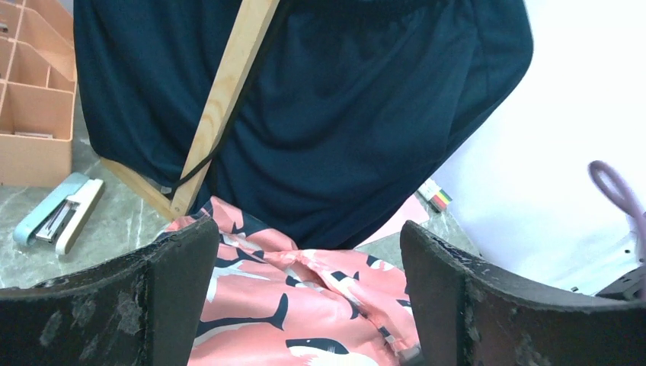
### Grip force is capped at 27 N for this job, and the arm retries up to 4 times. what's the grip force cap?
27 N

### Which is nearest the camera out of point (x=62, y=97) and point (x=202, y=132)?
Pretty sure it's point (x=202, y=132).

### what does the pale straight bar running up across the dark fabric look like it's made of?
Wood, by the look of it

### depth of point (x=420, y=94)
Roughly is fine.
31 centimeters, roughly.

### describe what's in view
Two dark gripper fingers are over a crumpled pink and black patterned cloth, with dark navy fabric and a wooden bar behind it, and a stapler and a pinkish compartment organizer off to the left on a grey surface.

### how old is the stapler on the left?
Can't tell from a photo

